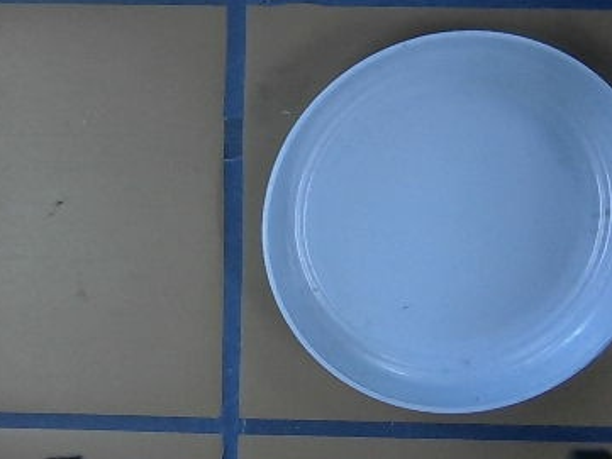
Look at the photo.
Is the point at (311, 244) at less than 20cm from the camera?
No
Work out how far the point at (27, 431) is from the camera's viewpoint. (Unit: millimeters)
455mm
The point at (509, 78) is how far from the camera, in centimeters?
39.7cm
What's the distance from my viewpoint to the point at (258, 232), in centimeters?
42.5cm
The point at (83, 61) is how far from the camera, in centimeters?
39.7cm
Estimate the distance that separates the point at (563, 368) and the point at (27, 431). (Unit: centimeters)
30.3cm
